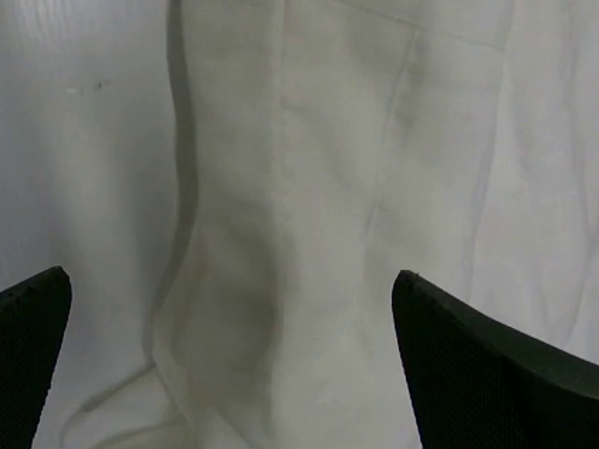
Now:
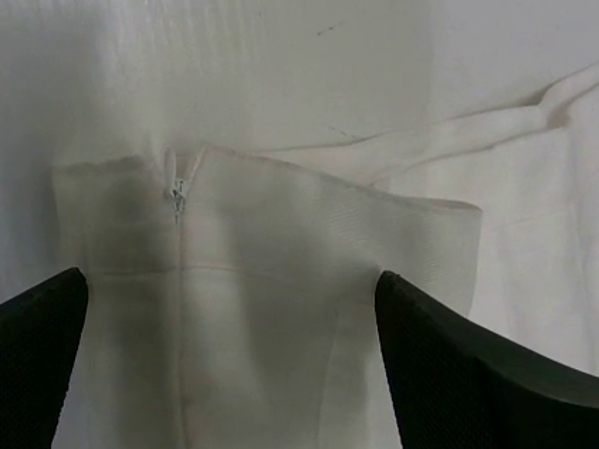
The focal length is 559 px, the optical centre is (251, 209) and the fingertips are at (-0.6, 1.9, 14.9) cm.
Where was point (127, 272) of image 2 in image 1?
out of view
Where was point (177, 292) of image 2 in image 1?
[283, 2]
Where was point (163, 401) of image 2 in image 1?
[266, 100]
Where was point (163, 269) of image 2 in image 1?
out of view
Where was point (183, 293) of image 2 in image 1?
[289, 5]
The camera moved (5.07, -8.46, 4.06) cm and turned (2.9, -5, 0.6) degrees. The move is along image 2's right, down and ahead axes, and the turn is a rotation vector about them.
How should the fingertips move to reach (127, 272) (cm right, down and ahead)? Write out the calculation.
Same point in image 1: out of view, so can't triangulate
Depth ~ 16.0 cm
Right of the camera = (x - centre x) * depth / focal length = (127 - 251) * 16.0 / 559 = -3.5 cm
Down from the camera = (y - centre y) * depth / focal length = (272 - 209) * 16.0 / 559 = 1.8 cm
Offset = (right, down, depth) - fingertips = (-3.5, 1.8, 16.0) - (-0.6, 1.9, 14.9) = (-2.9, -0.1, 1.1) cm
Between the fingers? maybe
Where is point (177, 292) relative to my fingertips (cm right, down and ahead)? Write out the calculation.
Same point in image 1: (283, 2)
Lens distortion: small
With the camera's turn undone = (283, 2) rotated by (-2.9, 5, -0.6) degrees = (329, 31)
Shift in y = 31 - 292 = -261 px
Pixels from centre = 31 - 209 = -178 px
Depth = (focal length * move down - pixels from centre * move ahead) / shift = (559 * (-8.46) - (-178) * 4.06) / (-261) = (-4729.14 - (-722.68)) / (-261) = -4006.46 / (-261) = 15.4 cm
Right of the camera = (x - centre x) * depth / focal length = (177 - 251) * 15.4 / 559 = -2.0 cm
Down from the camera = (y - centre y) * depth / focal length = (292 - 209) * 15.4 / 559 = 2.3 cm
Offset = (right, down, depth) - fingertips = (-2.0, 2.3, 15.4) - (-0.6, 1.9, 14.9) = (-1.4, 0.4, 0.5) cm
Between the fingers? yes
